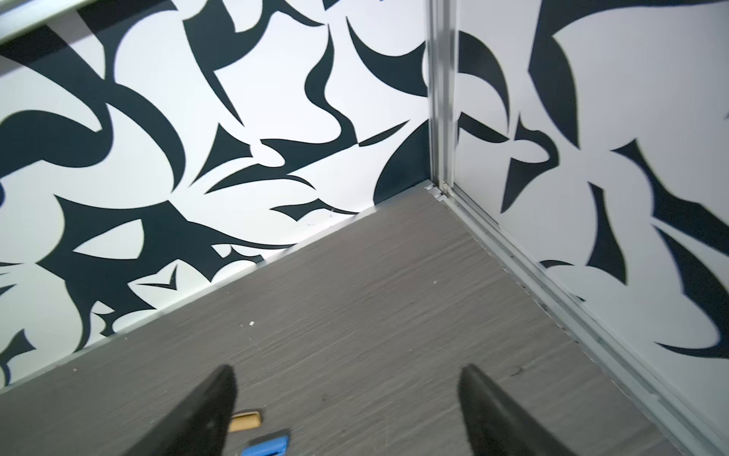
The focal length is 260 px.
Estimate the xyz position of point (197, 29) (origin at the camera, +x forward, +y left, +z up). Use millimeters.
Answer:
(310, 183, 230)

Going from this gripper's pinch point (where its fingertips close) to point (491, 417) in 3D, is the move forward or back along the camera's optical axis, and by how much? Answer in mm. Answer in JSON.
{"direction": "back", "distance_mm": 21}

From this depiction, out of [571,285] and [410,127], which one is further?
[410,127]

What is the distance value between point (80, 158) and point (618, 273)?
2.255 ft

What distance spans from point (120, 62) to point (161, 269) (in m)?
0.328

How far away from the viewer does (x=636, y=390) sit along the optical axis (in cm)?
26.3

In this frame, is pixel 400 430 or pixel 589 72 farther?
pixel 400 430

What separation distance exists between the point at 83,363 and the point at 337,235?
530mm

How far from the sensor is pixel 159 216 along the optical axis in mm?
430

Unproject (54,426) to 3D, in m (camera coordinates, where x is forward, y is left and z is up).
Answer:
(0.414, 0.479, -0.299)

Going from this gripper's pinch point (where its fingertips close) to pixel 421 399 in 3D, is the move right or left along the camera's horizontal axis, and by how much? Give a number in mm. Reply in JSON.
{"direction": "right", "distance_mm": 88}

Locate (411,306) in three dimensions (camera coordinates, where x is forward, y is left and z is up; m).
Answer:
(0.377, -0.092, -0.106)

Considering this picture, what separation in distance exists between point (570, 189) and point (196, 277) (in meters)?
0.629

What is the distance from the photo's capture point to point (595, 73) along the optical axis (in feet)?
0.763

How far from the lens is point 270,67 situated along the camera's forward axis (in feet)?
1.173

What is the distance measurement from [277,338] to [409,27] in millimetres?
488

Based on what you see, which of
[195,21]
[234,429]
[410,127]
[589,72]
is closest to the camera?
[589,72]

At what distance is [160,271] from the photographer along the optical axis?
491 mm

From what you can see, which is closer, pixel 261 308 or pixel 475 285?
pixel 475 285

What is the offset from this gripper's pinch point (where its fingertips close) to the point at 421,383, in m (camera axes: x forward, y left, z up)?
(0.217, -0.091, -0.125)

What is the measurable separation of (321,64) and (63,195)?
413 millimetres

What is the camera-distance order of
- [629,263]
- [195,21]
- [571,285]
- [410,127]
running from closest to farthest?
[629,263]
[195,21]
[571,285]
[410,127]

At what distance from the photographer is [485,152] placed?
41.7cm

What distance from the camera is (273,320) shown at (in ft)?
1.403

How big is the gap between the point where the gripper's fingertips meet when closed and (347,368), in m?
0.282

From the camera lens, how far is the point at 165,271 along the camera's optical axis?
49.4 centimetres

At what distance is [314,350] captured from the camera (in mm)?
374
